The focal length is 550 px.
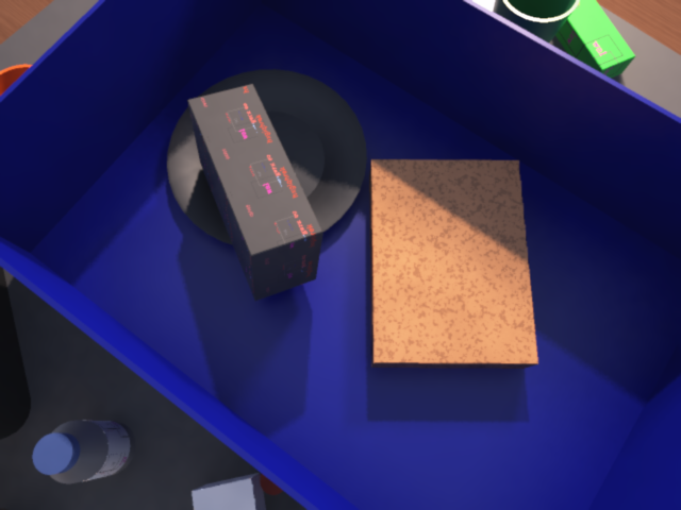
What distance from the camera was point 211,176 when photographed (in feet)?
1.750

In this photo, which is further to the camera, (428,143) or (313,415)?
(428,143)

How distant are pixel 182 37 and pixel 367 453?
46.2 centimetres

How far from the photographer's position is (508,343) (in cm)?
51.1

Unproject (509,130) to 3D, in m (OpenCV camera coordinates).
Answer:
(0.176, -0.130, 0.578)

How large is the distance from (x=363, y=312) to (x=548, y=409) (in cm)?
20.1

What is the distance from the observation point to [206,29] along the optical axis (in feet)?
2.006

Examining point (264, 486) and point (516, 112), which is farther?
point (516, 112)

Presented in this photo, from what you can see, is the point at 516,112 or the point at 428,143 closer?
the point at 516,112

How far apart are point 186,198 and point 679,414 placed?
0.501 meters

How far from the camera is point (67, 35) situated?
1.509ft

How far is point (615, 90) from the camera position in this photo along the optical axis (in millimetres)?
450

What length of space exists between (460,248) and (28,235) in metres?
0.433

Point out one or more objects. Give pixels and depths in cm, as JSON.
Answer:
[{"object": "bottle", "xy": [84, 451], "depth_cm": 43.9}, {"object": "box", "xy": [595, 39], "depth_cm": 62.2}]

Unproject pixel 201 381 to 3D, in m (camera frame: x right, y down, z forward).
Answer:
(-0.135, 0.124, 0.541)

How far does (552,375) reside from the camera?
54.4 centimetres

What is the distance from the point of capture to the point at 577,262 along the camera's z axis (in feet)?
1.895

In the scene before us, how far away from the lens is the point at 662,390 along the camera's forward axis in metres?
0.523
